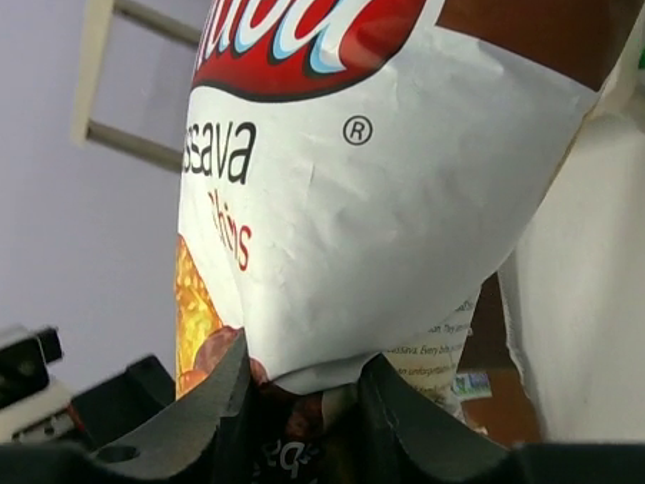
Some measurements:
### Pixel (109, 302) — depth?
It's roughly 29.9 in from the lens.

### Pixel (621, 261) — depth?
It's roughly 14.2 in from the lens.

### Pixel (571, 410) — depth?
It's roughly 14.1 in from the lens.

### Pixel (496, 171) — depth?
It's roughly 4.2 in from the lens.

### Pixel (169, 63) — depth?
It's roughly 32.5 in from the lens.

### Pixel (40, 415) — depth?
It's roughly 13.1 in from the lens.

